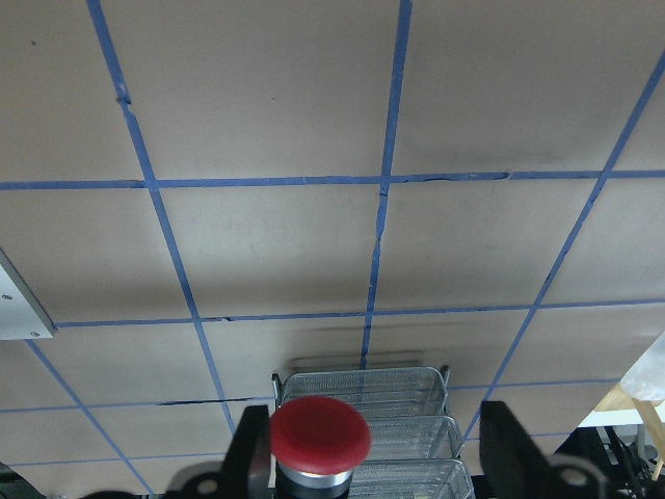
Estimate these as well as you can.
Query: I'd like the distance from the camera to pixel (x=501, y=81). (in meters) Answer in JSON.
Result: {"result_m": 0.433}
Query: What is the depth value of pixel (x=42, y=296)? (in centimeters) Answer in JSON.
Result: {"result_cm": 61.0}
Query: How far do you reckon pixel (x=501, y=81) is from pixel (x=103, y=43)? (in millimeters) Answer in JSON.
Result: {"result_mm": 339}
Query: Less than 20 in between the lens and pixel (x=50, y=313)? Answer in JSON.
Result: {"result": false}
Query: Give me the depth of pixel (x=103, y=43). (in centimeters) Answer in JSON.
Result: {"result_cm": 38.7}
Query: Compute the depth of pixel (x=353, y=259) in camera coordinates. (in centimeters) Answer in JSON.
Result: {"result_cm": 59.5}
